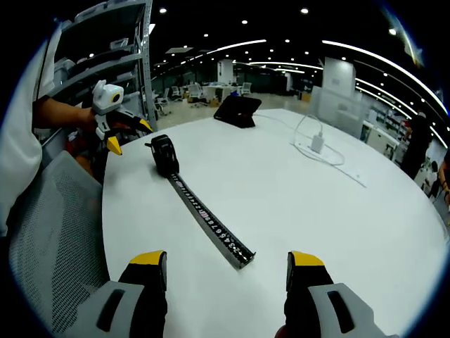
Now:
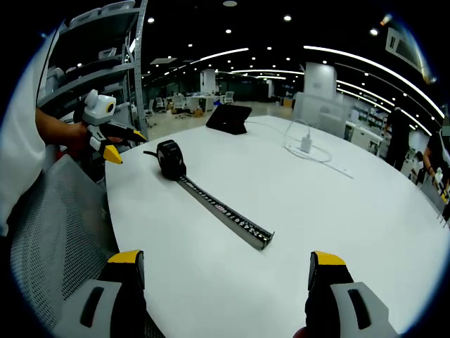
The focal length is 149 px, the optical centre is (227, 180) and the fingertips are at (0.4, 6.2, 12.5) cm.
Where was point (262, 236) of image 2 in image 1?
[242, 254]
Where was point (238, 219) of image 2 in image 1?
[220, 230]
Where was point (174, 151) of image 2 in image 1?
[166, 148]
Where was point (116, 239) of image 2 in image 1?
[103, 236]
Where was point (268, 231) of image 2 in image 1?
[250, 250]
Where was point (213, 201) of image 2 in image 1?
[198, 205]
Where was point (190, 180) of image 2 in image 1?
[181, 179]
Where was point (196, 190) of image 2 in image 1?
[184, 191]
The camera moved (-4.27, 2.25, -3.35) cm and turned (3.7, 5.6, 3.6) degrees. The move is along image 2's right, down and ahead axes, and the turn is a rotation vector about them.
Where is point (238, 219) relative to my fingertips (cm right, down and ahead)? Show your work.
In image 1: (220, 230)
Lens distortion: small
Without the rotation = (220, 230) rotated by (-3.7, -5.6, -3.6) degrees = (209, 242)
Shift in x = 209 - 238 = -29 px
Pixels from centre = 209 - 227 = -18 px
Depth = (focal length · move right - pixels from centre · move ahead) / shift = (149 · (-4.27) - (-18) · (-3.35)) / (-29) = (-636.23 - 60.3) / (-29) = -696.53 / (-29) = 24.0 cm
Right of the camera ≈ 1.9 cm
Down from the camera ≈ 6.5 cm
From the fingertips = (right, down, depth) - fingertips = (1.9, 6.5, 24.0) - (0.4, 6.2, 12.5) = (1.5, 0.3, 11.5) cm
Is that point where the fingertips would close? no
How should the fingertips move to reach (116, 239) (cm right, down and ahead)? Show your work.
In image 1: (103, 236)
Lens distortion: too large to triangulate
Depth by eye ≈ 19.2 cm
Right of the camera ≈ -19.3 cm
Down from the camera ≈ 10.3 cm
From the fingertips = (right, down, depth) - fingertips = (-19.3, 10.3, 19.2) - (0.4, 6.2, 12.5) = (-19.7, 4.1, 6.7) cm
Is that point where the fingertips would close? no
